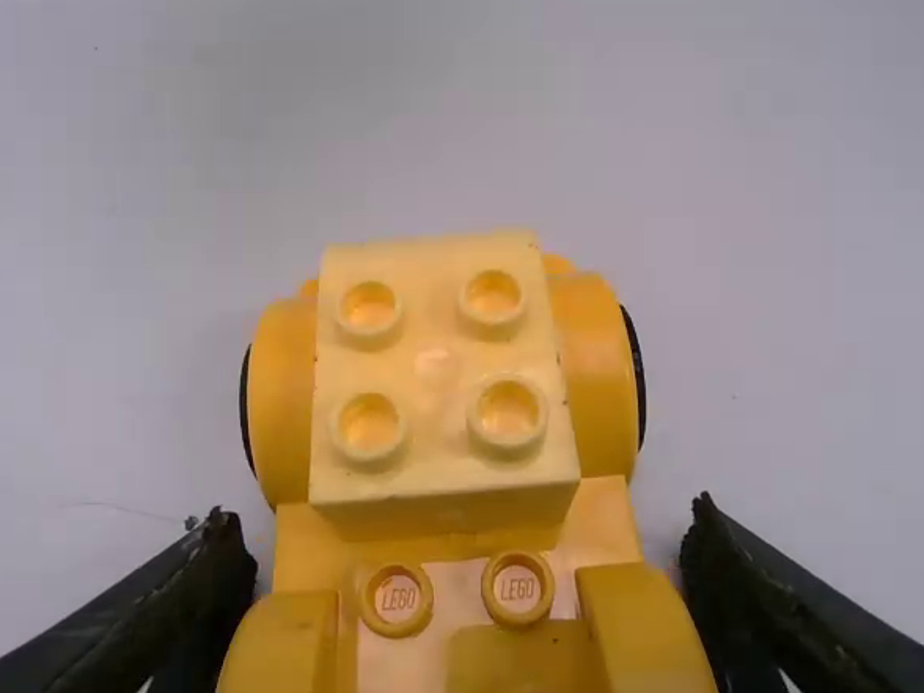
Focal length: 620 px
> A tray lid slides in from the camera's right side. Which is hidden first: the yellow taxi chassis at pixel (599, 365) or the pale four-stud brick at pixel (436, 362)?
the yellow taxi chassis
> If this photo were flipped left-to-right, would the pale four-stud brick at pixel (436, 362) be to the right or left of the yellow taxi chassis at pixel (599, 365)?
right
